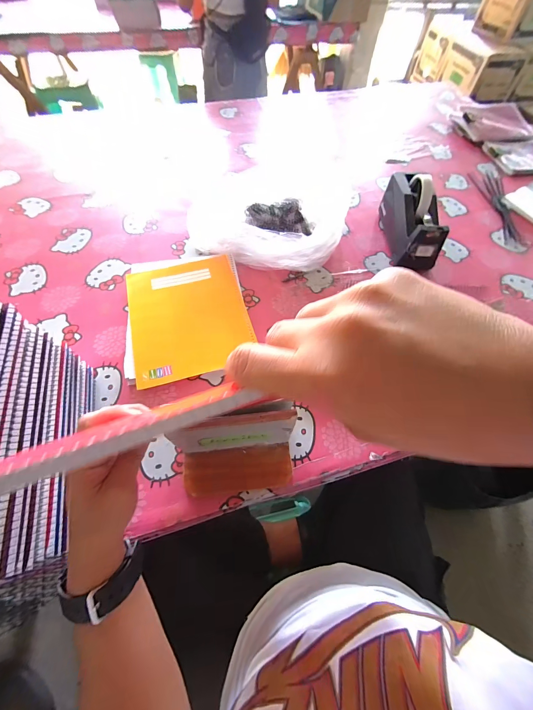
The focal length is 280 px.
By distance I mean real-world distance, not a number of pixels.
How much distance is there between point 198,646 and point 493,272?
33.13 inches

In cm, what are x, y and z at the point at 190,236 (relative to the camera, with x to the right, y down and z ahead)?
(-16.5, -25.7, 61.1)

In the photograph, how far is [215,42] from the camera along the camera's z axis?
4.245ft

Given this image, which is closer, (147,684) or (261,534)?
(147,684)

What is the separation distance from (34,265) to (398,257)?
736mm

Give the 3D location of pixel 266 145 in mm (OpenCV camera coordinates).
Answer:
(1, -613, 829)

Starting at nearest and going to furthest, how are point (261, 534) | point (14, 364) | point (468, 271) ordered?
point (14, 364)
point (261, 534)
point (468, 271)

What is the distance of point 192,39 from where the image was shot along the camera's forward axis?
1.415m

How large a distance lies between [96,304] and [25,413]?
288 mm

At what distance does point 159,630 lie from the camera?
263 millimetres

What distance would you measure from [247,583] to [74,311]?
1.872 feet

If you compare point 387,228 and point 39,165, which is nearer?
point 387,228

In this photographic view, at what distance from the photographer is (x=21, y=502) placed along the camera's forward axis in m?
0.258

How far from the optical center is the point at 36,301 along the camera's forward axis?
52.2 centimetres

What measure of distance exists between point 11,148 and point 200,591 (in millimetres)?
1188

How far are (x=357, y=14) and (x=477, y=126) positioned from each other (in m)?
1.325

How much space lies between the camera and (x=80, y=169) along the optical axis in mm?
750

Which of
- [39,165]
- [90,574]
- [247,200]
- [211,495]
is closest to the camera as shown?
[90,574]

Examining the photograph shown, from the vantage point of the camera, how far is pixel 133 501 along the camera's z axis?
24.0cm

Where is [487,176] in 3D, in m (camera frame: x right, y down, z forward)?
(0.599, -0.487, 0.769)

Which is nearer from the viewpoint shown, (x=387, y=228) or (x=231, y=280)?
(x=231, y=280)

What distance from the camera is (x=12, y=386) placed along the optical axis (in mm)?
282
